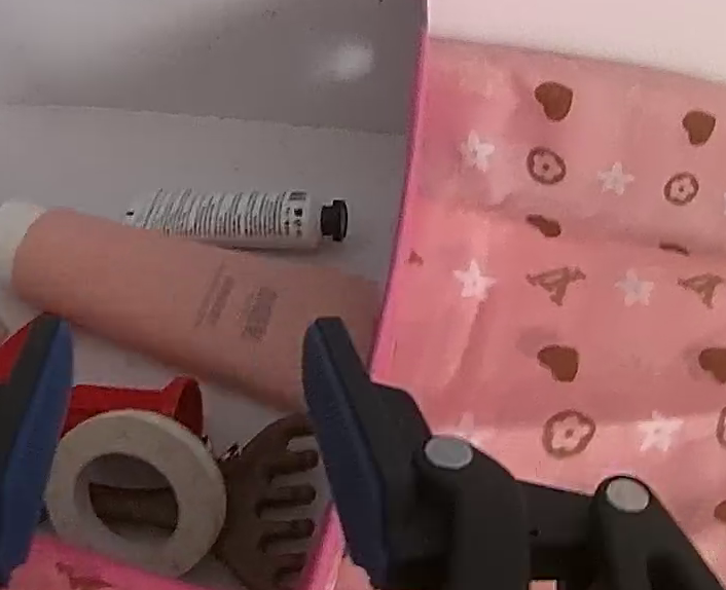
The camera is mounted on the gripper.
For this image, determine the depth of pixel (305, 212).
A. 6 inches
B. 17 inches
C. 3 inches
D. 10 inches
D
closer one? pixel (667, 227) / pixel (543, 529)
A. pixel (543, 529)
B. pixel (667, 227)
A
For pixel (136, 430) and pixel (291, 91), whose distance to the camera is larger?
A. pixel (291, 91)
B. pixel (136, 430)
A
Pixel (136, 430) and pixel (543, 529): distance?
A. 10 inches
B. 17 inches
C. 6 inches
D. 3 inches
C
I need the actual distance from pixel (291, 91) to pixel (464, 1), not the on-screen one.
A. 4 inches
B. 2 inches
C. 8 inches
A
